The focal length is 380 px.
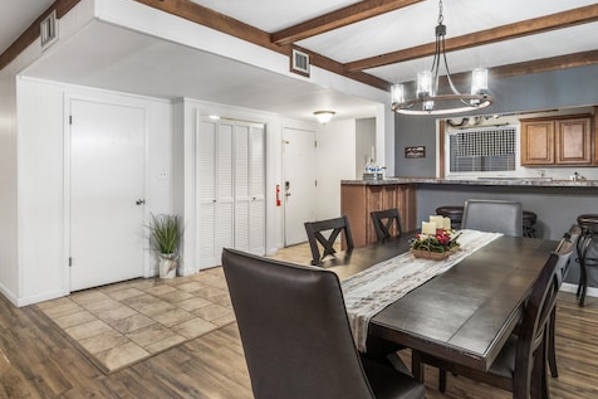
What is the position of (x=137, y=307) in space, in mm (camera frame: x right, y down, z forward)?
(-1472, 976, 3371)

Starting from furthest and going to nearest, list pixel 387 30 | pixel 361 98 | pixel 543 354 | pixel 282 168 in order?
pixel 282 168 → pixel 361 98 → pixel 387 30 → pixel 543 354

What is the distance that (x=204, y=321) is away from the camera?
310cm

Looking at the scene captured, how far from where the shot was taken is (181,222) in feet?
14.3

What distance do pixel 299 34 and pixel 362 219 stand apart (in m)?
1.98

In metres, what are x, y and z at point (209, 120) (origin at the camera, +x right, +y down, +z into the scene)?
(-1.12, -0.99, 4.57)

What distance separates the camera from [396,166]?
5319mm

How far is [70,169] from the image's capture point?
364 centimetres

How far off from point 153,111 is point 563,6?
12.9 ft

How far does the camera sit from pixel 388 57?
379 cm

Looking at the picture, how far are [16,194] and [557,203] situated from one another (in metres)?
5.32

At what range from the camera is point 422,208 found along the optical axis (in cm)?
505

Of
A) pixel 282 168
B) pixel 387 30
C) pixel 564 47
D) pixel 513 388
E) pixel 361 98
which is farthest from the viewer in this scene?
pixel 282 168

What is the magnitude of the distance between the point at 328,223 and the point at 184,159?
2456mm

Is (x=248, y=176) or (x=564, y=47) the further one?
(x=248, y=176)

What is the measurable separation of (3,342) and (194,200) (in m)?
2.27

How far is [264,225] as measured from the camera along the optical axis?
5.44 m

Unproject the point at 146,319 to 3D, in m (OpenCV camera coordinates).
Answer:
(-1.28, 0.99, 3.12)

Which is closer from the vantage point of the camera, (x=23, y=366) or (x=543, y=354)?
(x=543, y=354)

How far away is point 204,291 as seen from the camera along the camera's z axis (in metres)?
3.85

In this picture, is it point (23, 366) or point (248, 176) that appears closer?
point (23, 366)

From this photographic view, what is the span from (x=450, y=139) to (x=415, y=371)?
14.0ft

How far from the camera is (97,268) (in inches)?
154
